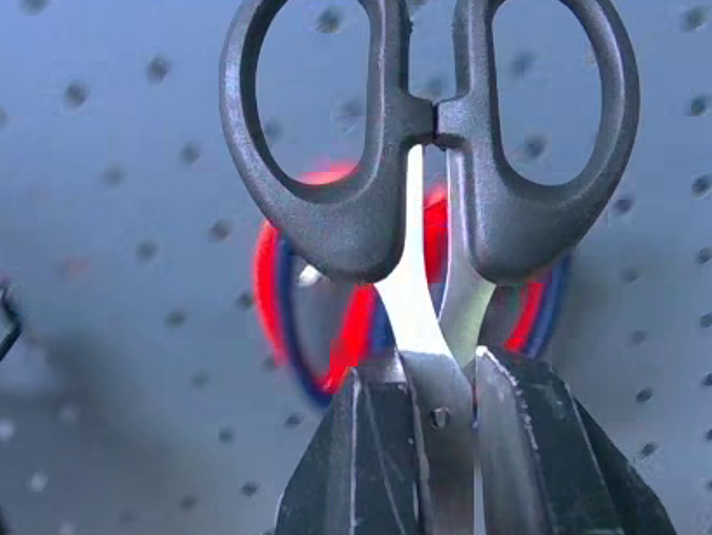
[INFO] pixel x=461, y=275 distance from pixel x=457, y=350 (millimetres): 11
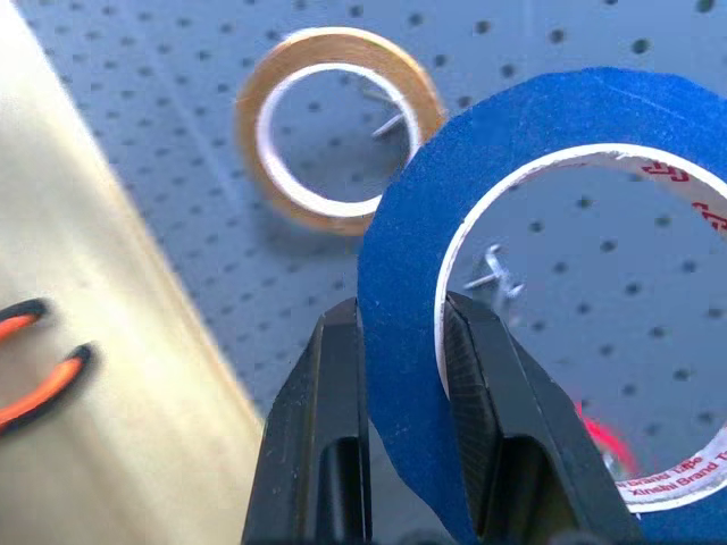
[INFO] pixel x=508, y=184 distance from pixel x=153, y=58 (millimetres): 277
